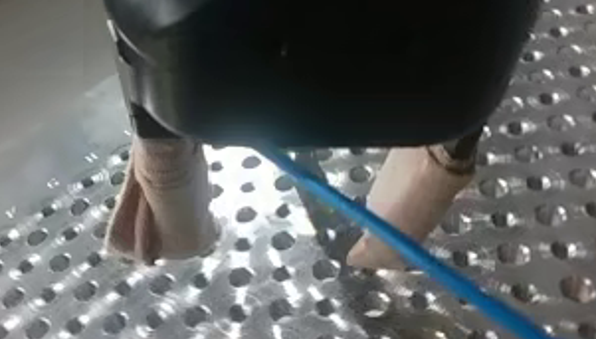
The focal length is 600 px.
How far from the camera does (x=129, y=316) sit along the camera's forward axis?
195 mm

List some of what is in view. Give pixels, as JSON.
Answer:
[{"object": "blue cable", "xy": [470, 290]}]

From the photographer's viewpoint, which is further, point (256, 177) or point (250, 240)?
point (256, 177)

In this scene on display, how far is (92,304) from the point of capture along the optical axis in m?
0.20

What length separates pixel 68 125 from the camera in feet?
0.92

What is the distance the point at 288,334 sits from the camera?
0.592 ft

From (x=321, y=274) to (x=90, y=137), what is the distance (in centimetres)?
13.7

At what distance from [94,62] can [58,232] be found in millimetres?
1605

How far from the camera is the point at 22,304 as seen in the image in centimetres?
20.7

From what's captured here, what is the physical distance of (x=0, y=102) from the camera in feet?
5.41

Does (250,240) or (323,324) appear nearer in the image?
(323,324)

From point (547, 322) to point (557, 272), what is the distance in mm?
17

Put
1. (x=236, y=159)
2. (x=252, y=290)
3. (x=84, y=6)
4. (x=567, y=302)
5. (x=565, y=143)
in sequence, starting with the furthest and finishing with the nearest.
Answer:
(x=84, y=6) → (x=236, y=159) → (x=565, y=143) → (x=252, y=290) → (x=567, y=302)

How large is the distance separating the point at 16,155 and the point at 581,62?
243 millimetres

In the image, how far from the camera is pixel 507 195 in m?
0.20

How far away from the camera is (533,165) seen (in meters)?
0.21

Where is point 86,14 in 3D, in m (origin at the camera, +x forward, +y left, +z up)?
(1.951, 0.688, 0.502)

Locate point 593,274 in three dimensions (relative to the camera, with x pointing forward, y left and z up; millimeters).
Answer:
(177, -84, -30)
